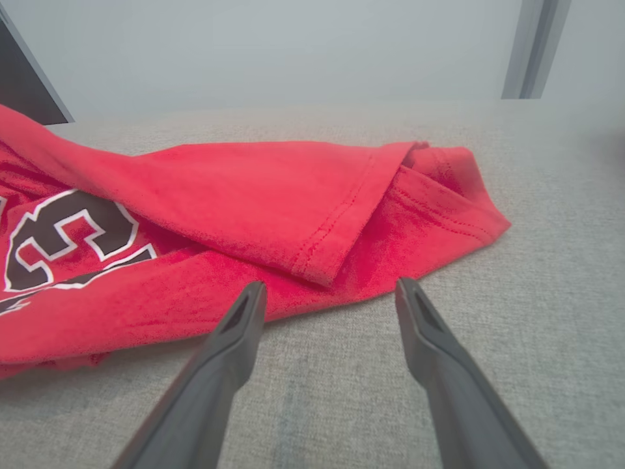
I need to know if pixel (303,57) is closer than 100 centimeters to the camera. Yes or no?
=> yes
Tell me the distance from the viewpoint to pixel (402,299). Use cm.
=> 9.6
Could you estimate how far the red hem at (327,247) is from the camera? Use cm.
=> 13.8
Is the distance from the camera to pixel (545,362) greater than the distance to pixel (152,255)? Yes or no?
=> no
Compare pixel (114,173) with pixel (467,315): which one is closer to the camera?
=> pixel (467,315)
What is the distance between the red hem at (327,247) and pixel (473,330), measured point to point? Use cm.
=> 7.0
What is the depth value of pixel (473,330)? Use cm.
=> 12.8
